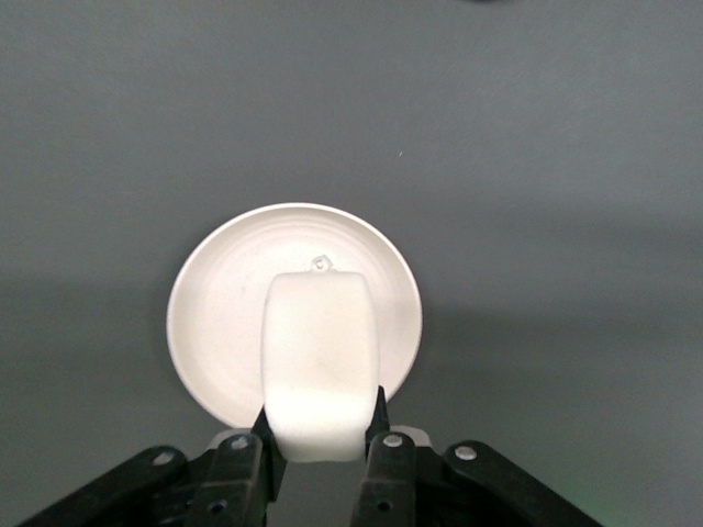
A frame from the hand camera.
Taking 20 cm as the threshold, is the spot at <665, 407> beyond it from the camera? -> Yes
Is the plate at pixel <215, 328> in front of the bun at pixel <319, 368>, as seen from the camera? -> No
